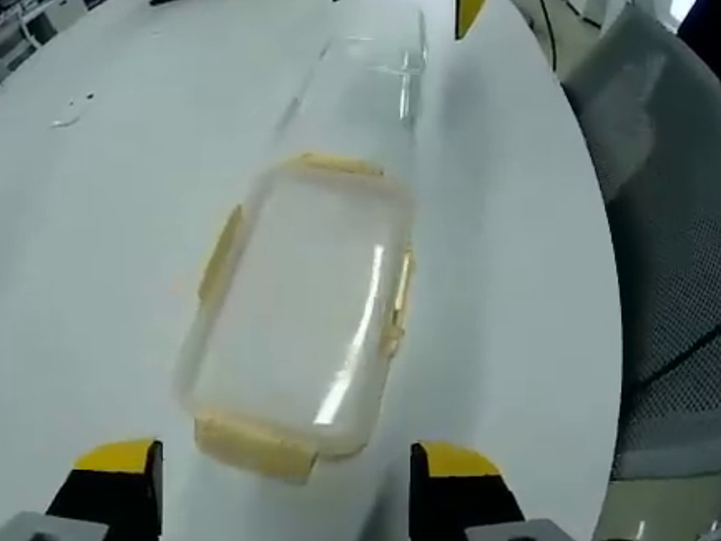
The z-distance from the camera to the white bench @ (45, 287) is 19.0 centimeters.
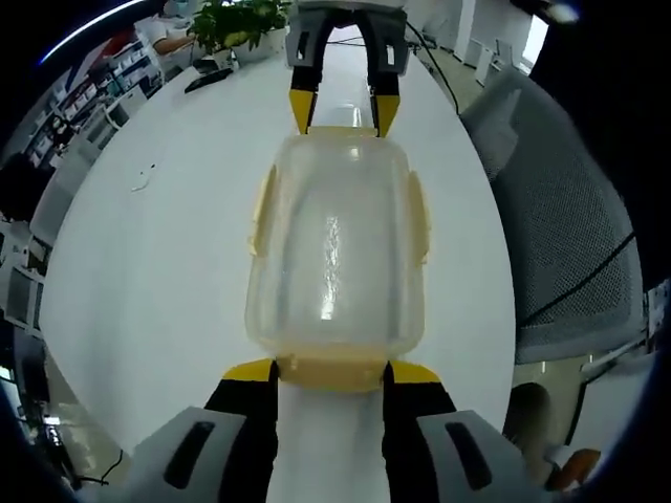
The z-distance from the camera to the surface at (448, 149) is 27.6 centimeters.
